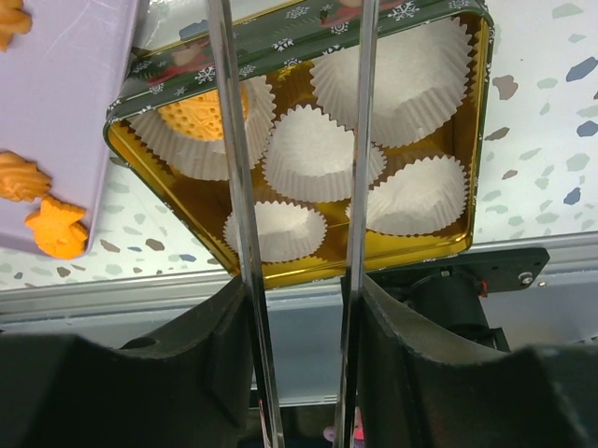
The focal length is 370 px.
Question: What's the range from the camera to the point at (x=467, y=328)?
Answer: 32.2 centimeters

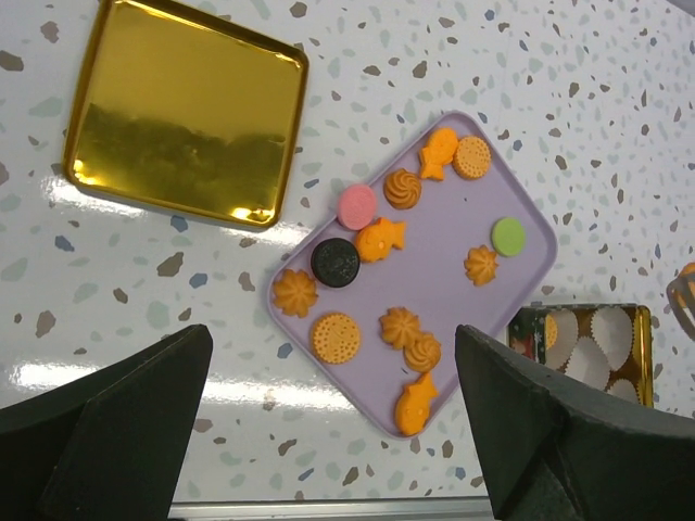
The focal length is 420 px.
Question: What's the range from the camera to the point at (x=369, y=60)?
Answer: 43.5 centimeters

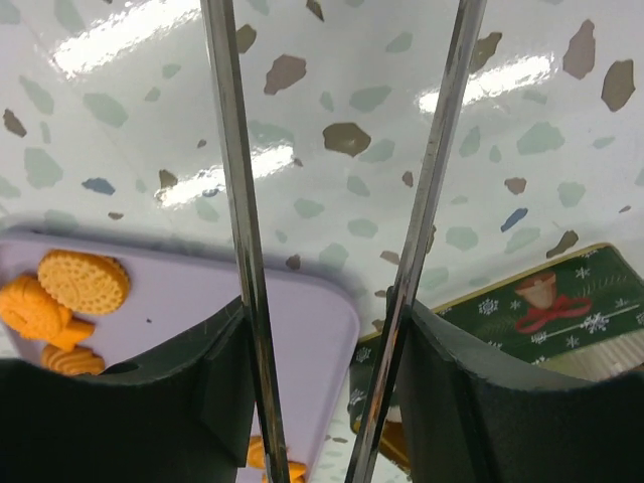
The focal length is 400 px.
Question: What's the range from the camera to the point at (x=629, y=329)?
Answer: 17.0 centimeters

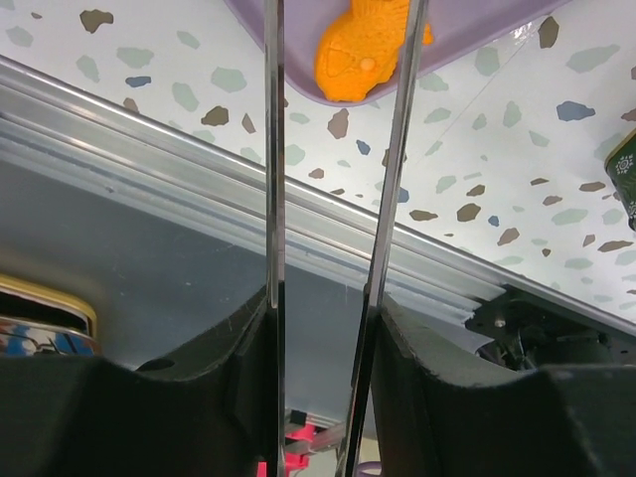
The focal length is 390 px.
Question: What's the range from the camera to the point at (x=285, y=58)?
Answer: 19.4 centimeters

